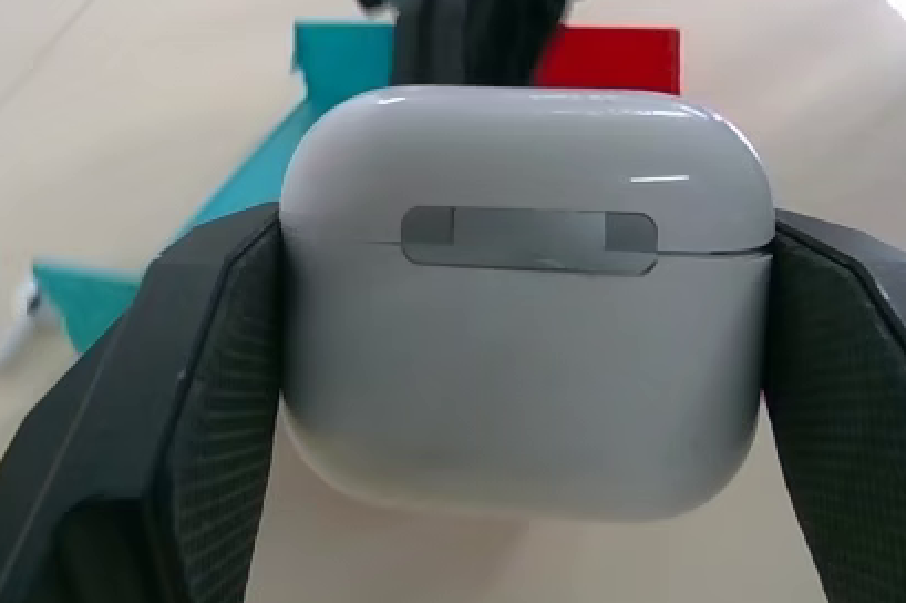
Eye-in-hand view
Q1. Width across the white case, please.
A1. 4.9 centimeters.

